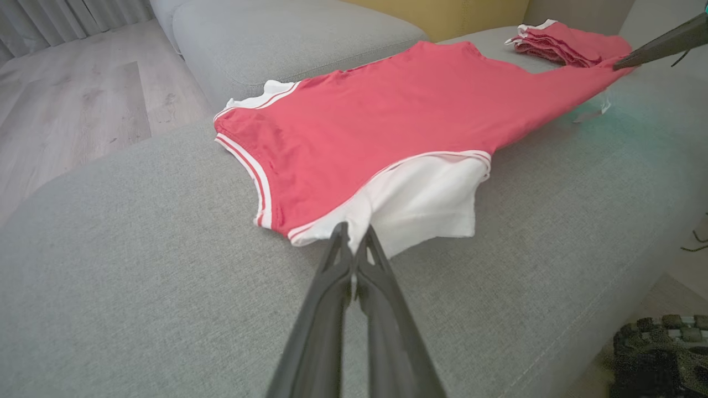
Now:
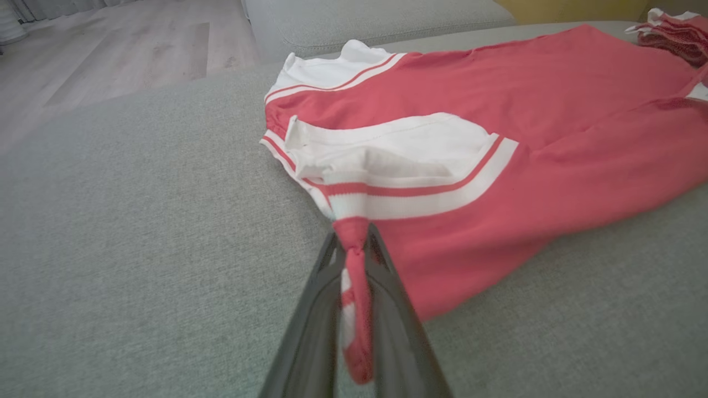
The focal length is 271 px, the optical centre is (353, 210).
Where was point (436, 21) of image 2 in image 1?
[362, 48]
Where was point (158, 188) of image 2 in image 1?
[185, 229]
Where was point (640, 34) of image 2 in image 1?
[516, 44]
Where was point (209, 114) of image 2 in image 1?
[202, 163]
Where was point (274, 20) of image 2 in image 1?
[217, 61]
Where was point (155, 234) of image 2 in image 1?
[198, 262]
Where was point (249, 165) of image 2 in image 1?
[252, 198]
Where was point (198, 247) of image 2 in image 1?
[236, 263]
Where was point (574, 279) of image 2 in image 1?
[482, 230]
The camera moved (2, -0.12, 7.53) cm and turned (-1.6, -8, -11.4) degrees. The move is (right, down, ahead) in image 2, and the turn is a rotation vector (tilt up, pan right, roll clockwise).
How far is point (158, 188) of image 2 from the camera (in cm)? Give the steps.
Match in image 1: (185, 229)
Lens distortion: small
Without the rotation = (185, 229) rotated by (1.6, 8, 11.4) degrees = (234, 193)
Parallax in x = 234 - 158 = 76 px
Pixels from centre = 234 - 353 = -119 px
Depth = (focal length * move right - pixels from centre * move ahead) / parallax = (271 * 2 - (-119) * 7.53) / 76 = (542 - (-896.07)) / 76 = 1438.07 / 76 = 18.9 cm
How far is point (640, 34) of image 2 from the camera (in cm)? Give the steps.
Match in image 1: (516, 44)
Lens distortion: too large to triangulate
Estimated depth: about 32.0 cm
